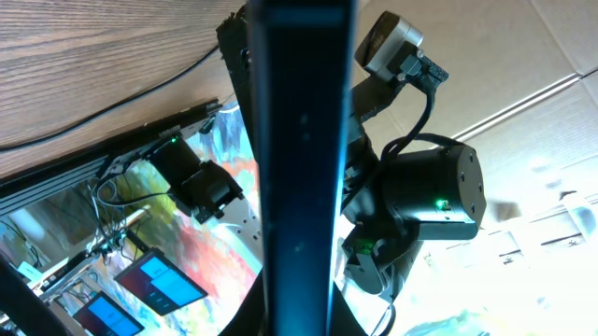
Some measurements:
### I'm the arm. In my wrist camera, how far is the dark vertical bar at (300, 29) above or below where I'm pointing? I need it in inches.
Up: 2.8 inches

